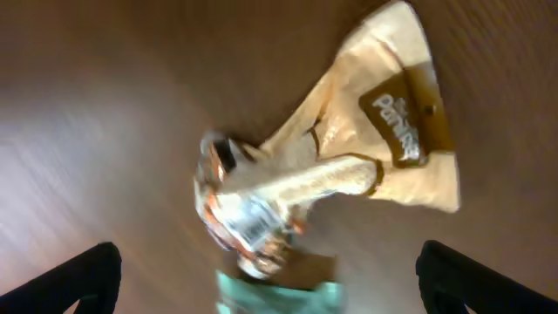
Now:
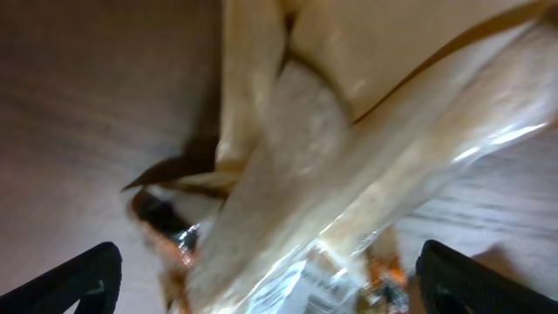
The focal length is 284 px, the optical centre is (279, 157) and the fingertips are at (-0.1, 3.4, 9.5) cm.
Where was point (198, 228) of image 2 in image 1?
[236, 167]
